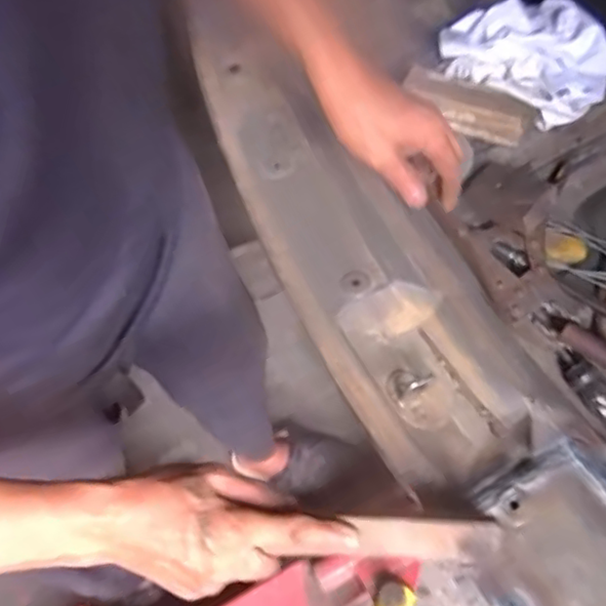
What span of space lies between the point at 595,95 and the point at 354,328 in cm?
37.6

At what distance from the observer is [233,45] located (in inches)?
31.73

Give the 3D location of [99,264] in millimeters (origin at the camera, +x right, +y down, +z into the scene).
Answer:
(-134, -26, 454)

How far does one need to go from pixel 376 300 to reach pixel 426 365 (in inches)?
3.07

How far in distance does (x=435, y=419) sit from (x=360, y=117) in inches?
10.69

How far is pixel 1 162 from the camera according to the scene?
30.7 cm

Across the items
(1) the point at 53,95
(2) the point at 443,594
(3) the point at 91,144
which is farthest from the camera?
(2) the point at 443,594

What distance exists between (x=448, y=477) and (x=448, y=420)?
6.2 cm

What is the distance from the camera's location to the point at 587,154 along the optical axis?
2.279 feet

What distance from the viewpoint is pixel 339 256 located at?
0.650 meters

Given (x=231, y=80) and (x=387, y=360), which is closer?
(x=387, y=360)

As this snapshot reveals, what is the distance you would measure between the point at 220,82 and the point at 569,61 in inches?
15.87

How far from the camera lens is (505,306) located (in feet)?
1.955

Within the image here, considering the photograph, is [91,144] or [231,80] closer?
[91,144]

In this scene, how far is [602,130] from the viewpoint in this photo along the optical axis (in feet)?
2.336

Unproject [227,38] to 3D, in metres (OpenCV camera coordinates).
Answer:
(-0.088, -0.320, 0.811)

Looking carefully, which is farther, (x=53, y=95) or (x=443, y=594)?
(x=443, y=594)

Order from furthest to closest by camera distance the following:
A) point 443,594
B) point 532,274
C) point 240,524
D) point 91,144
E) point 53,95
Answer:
point 443,594 > point 532,274 > point 240,524 > point 91,144 > point 53,95

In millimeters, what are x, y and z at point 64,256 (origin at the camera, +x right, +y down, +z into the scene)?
(-141, -27, 407)

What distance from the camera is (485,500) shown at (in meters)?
0.516

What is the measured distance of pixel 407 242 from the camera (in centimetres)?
64.8

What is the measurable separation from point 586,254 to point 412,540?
1.124 feet

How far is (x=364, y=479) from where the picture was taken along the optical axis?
1.230 meters
